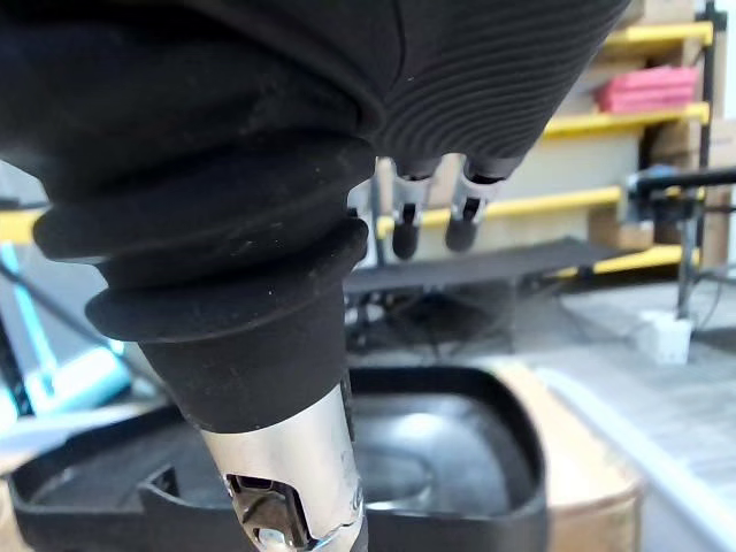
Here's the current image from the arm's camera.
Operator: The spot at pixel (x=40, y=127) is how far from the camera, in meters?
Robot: 0.038
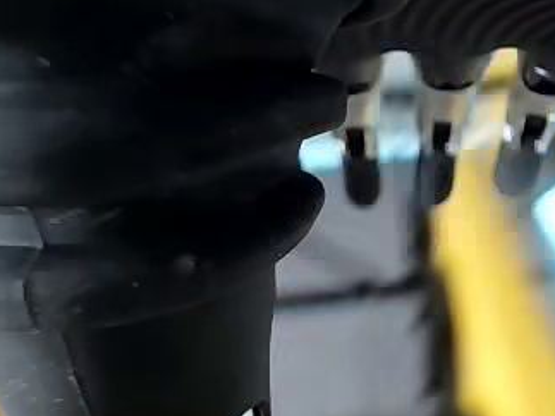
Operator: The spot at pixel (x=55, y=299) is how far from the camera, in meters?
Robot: 0.054
